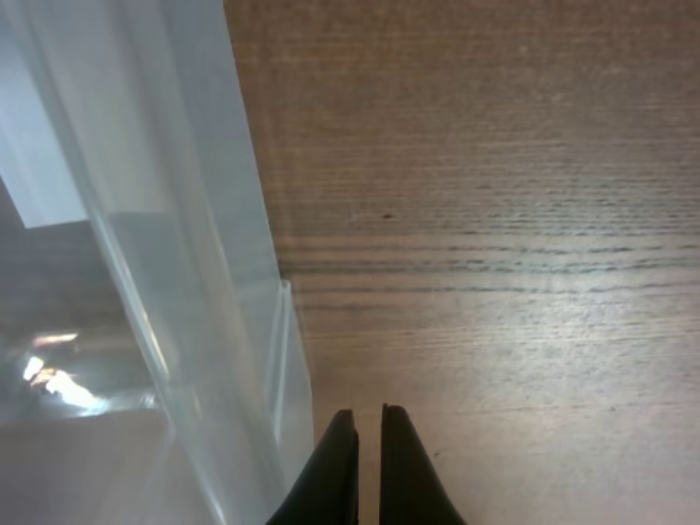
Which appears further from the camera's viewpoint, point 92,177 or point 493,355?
point 493,355

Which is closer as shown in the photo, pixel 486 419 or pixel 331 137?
pixel 331 137

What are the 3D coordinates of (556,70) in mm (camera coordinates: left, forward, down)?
(-74, 167, -69)

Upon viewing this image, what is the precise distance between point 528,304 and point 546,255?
0.081 feet

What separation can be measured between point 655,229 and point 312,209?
145 mm

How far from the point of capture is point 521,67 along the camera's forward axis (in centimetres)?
16.7

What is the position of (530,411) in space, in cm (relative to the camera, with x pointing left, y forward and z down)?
(-9.4, 24.3, 7.8)

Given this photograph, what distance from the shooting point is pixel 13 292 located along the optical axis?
0.670 feet

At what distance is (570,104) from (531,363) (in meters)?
0.122

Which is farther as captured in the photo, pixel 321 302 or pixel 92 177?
pixel 321 302

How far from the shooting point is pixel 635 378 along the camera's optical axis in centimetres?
23.5

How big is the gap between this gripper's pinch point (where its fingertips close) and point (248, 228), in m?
0.115

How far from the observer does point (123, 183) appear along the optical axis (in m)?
0.177

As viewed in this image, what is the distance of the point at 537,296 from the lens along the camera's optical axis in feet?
0.693

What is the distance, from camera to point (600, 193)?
189 mm

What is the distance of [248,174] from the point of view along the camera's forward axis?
0.181 metres

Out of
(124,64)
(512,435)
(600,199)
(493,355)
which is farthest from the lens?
(512,435)

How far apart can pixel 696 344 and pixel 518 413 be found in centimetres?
9.2

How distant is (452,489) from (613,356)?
11.7cm

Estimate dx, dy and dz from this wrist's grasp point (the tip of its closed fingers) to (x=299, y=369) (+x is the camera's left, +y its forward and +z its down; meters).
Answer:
(0.025, 0.131, 0.016)

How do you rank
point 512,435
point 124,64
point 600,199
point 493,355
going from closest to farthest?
point 124,64 < point 600,199 < point 493,355 < point 512,435

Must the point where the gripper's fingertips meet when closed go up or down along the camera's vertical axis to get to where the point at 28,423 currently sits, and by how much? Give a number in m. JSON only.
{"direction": "down", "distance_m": 0.046}

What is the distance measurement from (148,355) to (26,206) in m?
0.079

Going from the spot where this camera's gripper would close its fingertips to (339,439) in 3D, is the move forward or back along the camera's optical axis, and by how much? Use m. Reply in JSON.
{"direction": "back", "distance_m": 0.017}

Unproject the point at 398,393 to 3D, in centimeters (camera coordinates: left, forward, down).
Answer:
(-2.4, 23.6, 6.5)

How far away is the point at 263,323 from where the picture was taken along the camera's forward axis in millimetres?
210

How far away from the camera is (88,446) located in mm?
244
